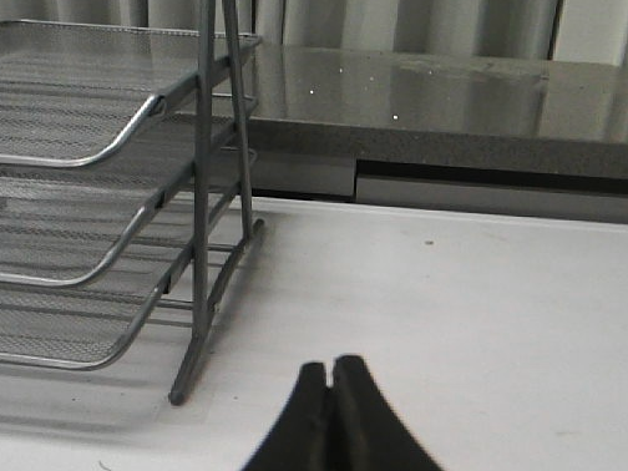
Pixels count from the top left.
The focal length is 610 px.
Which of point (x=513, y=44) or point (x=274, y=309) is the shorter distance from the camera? Point (x=274, y=309) is closer.
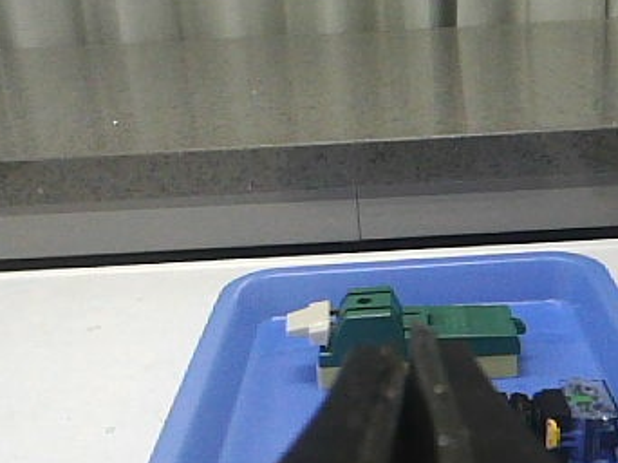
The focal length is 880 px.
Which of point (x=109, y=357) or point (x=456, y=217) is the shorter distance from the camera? Point (x=109, y=357) is closer.
